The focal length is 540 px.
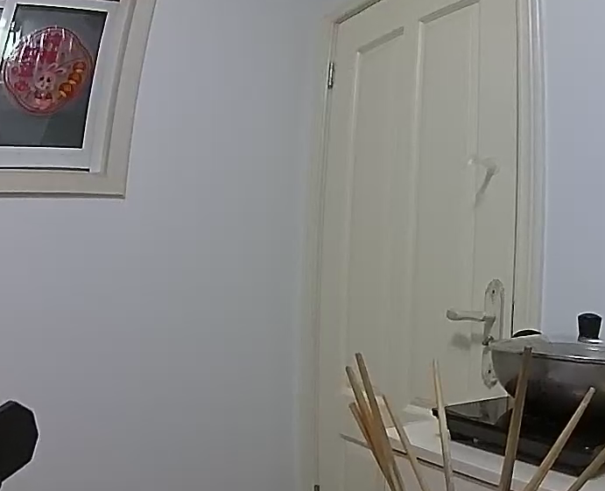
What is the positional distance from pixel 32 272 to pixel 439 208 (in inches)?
47.27

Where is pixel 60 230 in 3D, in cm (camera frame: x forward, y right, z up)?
(156.6, -75.0, 7.8)

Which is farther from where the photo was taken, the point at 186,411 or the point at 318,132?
the point at 318,132

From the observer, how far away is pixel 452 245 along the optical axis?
1350mm

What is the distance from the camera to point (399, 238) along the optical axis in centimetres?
153.2

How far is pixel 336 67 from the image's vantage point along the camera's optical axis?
191.8 cm

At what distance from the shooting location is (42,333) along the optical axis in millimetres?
1511

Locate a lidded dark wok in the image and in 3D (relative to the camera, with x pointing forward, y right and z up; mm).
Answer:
(583, 373), at (623, 364, -159)

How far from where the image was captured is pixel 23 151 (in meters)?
1.592

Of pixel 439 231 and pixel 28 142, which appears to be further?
pixel 28 142

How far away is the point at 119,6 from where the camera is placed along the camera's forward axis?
175.4 centimetres

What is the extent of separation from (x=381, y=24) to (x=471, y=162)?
70.1cm

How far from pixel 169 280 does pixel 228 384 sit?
403 mm

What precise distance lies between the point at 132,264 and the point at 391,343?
843 millimetres

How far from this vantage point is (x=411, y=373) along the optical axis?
144.1 centimetres

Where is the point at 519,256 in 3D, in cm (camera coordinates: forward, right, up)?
(115.5, 48.5, -1.4)

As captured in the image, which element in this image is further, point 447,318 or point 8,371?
point 8,371

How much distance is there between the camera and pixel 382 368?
61.17 inches
